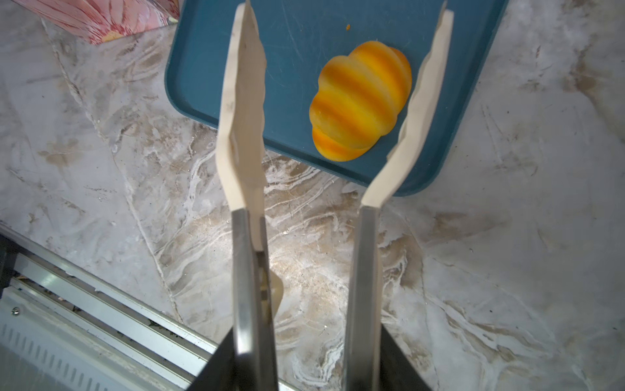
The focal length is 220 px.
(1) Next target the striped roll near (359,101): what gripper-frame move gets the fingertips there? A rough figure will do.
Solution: 34 mm to the right, 74 mm up and 97 mm forward.
